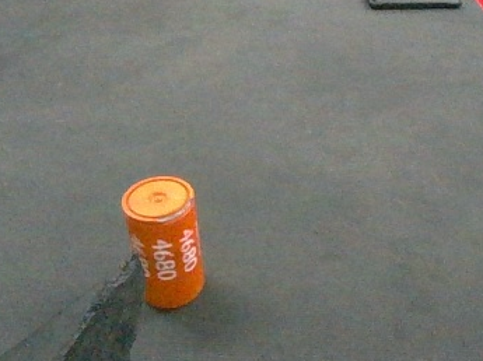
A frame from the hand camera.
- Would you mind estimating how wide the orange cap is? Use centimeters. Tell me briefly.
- Edge to edge, the orange cap spans 4 cm.
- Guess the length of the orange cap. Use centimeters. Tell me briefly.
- The length of the orange cap is about 9 cm.
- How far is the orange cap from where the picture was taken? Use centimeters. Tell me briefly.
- Relative to the camera, the orange cap sits at a depth of 35 cm.
